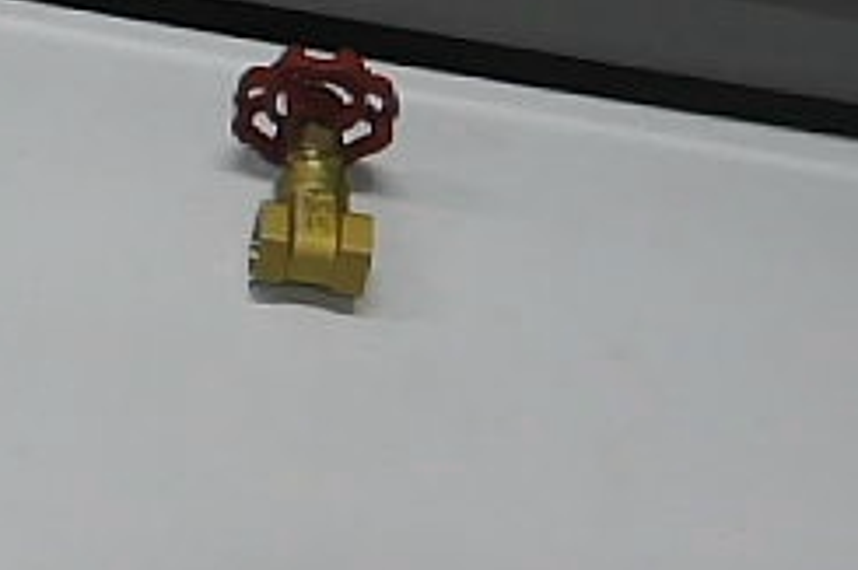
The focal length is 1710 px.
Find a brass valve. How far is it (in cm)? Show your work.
Pixel: (316, 110)
Edges: (290, 285), (324, 53)
Span in the image = √((324 − 290)² + (285 − 53)²) = 234 px
Physical span ≈ 7.3 cm
Depth = focal length × physical span / span in the image = 1710 × 7.3 / 234 = 53.3 cm
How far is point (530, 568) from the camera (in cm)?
45.6
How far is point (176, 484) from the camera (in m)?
0.451
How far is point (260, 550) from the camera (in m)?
0.442
